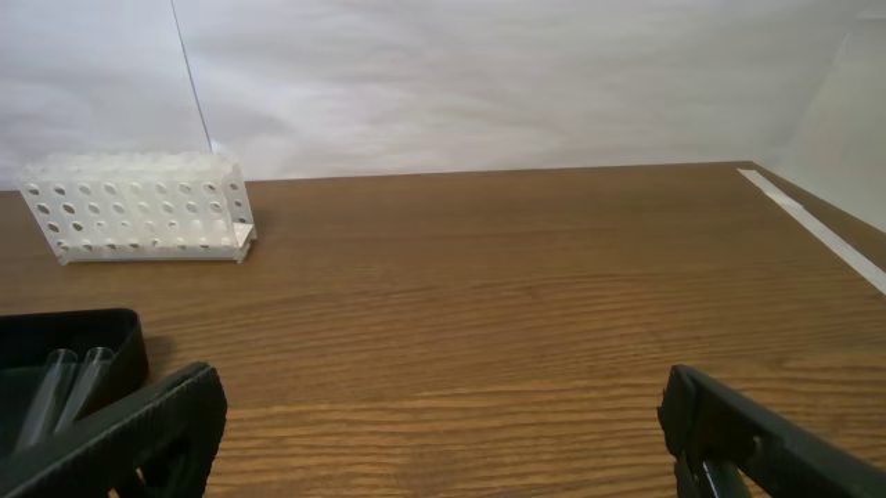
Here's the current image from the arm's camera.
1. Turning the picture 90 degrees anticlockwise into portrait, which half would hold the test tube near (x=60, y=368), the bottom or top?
bottom
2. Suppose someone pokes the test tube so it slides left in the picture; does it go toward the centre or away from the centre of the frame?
away from the centre
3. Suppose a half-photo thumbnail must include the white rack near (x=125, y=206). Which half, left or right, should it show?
left
